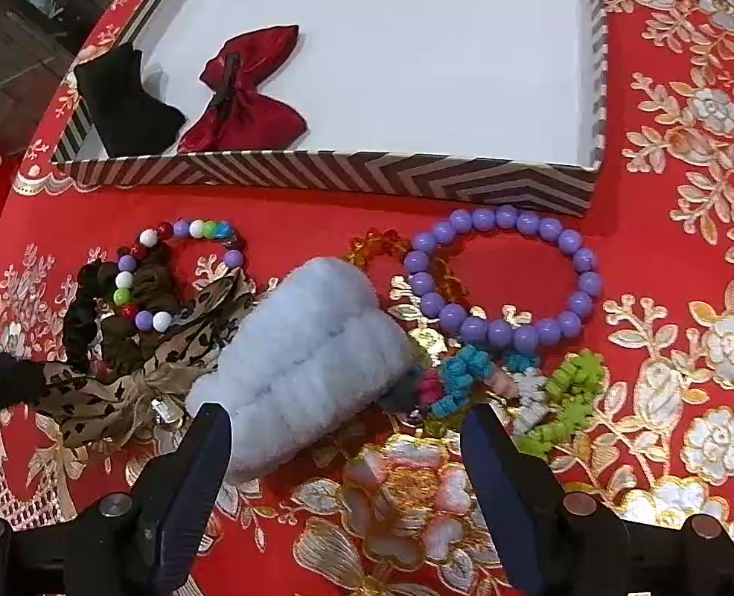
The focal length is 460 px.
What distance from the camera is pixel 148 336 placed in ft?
0.650

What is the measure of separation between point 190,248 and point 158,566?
0.191 meters

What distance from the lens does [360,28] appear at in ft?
0.771

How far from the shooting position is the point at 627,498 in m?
0.134

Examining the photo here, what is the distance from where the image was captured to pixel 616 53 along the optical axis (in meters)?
0.183

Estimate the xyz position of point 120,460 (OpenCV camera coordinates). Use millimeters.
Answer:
(-131, 88, 209)

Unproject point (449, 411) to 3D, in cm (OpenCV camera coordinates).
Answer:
(2.8, 3.9, 15.2)

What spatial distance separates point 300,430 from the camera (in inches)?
5.79

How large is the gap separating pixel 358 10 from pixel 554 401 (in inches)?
9.47

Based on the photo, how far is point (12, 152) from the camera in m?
1.775

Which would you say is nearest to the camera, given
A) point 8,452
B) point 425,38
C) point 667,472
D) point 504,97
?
point 667,472

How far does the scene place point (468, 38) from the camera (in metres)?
0.208

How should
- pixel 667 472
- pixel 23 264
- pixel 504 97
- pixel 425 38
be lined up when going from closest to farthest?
pixel 667 472
pixel 504 97
pixel 425 38
pixel 23 264

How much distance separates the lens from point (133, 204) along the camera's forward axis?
259mm

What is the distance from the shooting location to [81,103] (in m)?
0.267

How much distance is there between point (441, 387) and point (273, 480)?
8.2 cm

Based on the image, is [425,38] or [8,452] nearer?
[425,38]

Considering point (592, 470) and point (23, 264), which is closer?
point (592, 470)

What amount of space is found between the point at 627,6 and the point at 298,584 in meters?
0.331

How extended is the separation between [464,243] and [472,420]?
0.288 ft

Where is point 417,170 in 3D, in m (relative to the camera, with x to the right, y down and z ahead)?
(0.019, -0.047, 0.165)

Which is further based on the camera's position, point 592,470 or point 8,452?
point 8,452

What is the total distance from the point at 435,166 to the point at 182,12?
313 mm
